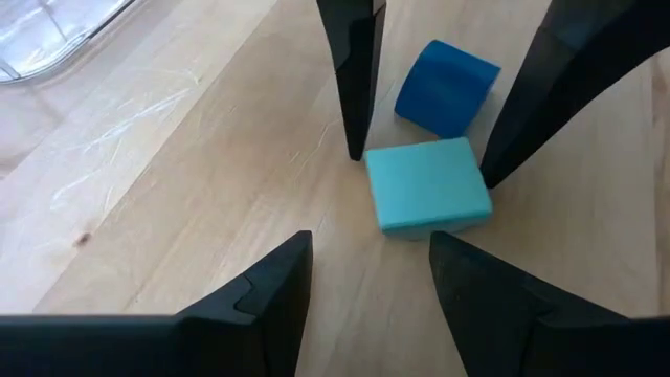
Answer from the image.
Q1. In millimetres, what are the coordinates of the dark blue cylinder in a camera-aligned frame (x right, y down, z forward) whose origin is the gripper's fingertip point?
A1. 30, -58, 15

